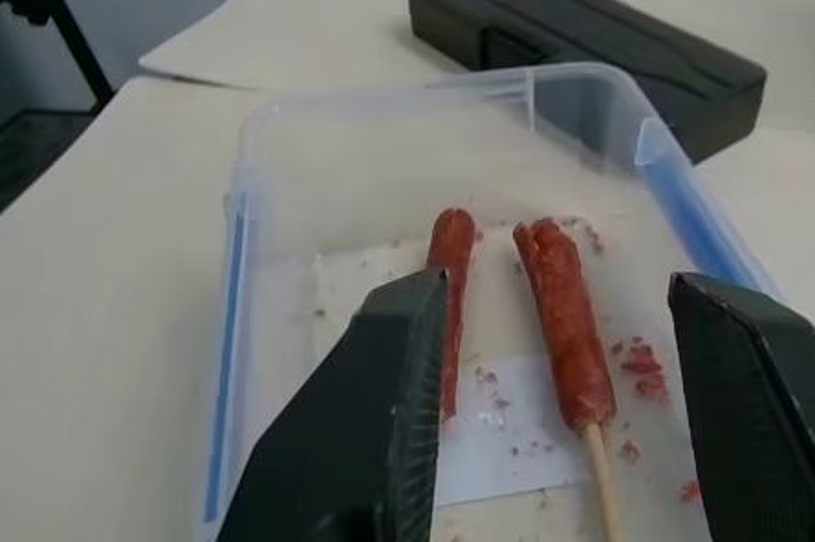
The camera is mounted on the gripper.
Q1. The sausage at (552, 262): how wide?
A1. Somewhere near 1.8 centimetres.

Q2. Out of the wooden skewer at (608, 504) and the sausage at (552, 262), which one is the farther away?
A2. The sausage, by depth.

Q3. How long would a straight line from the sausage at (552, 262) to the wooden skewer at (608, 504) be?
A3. 9.2 centimetres or so.

